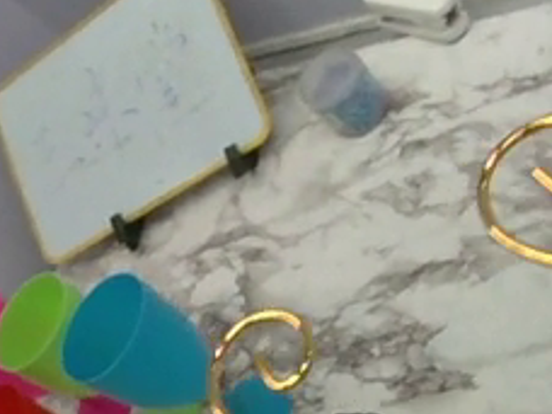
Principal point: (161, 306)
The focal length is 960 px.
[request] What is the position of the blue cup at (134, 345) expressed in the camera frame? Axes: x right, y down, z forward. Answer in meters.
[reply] (-0.018, 0.025, 0.629)
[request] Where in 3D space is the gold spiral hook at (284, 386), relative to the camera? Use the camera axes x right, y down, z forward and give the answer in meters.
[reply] (0.092, 0.059, 0.715)
